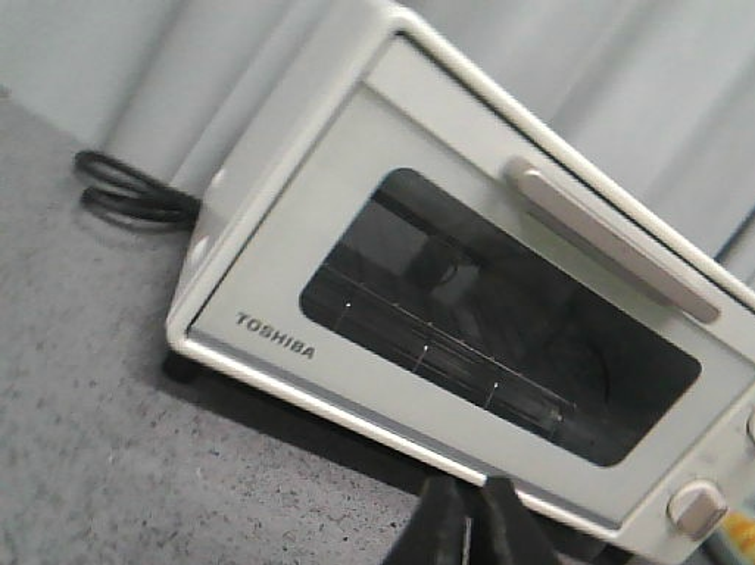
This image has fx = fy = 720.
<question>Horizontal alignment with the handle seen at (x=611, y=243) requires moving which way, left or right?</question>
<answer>right</answer>
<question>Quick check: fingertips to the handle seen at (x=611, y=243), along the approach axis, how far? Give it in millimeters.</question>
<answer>233</answer>
